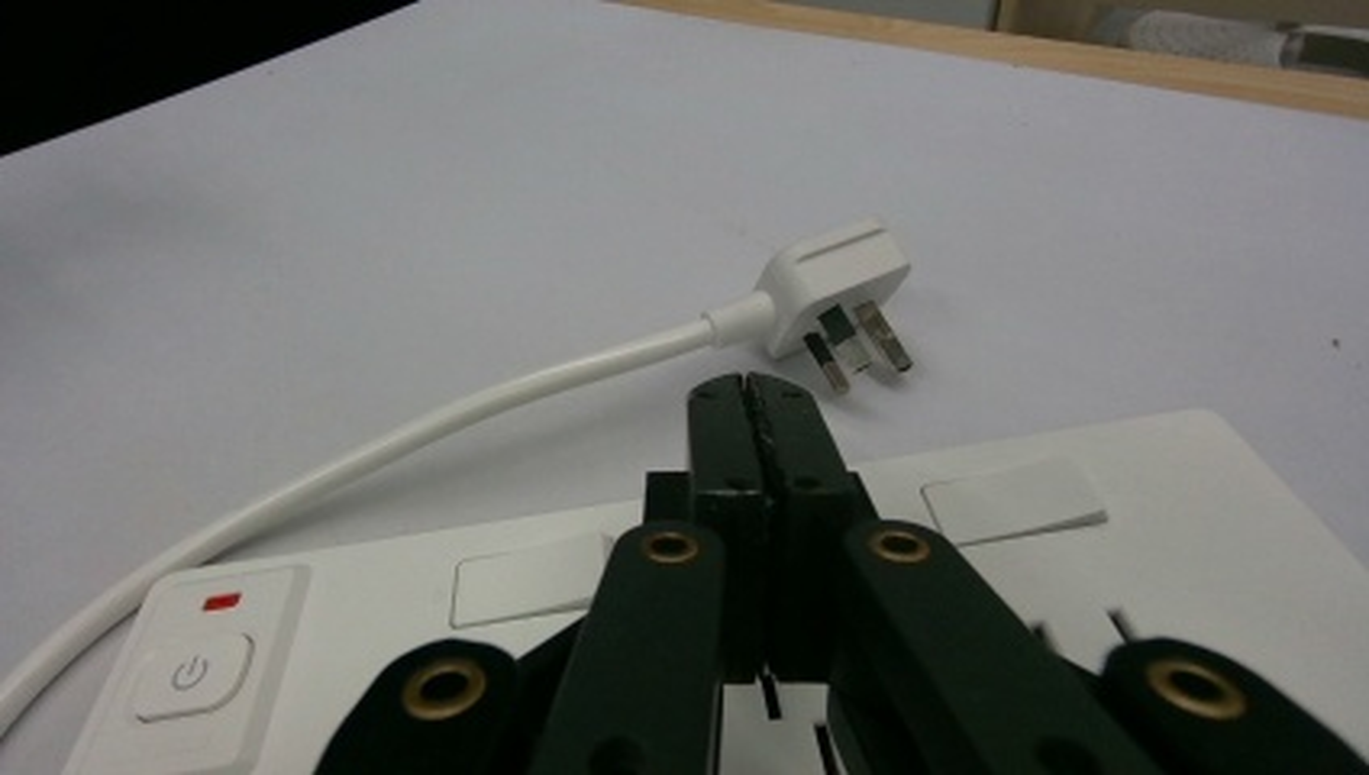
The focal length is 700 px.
Need the power button's length. Approximately 0.7 in
